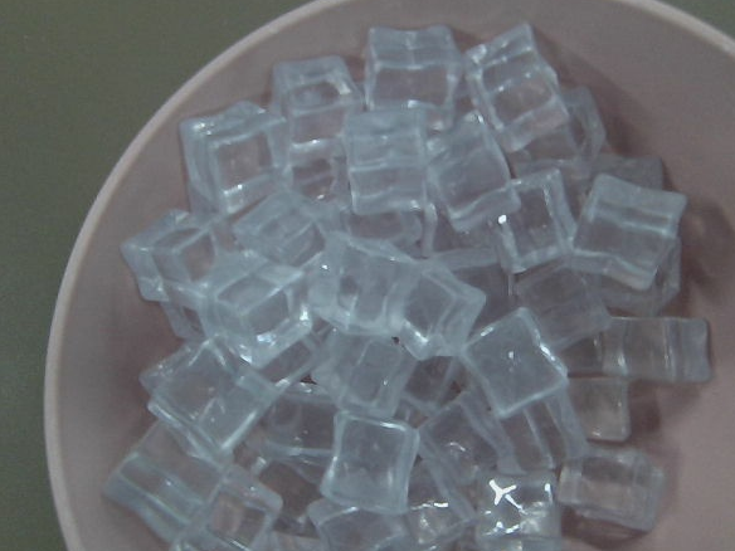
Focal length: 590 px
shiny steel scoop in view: no
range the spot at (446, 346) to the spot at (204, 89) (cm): 10
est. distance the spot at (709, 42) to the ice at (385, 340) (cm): 11
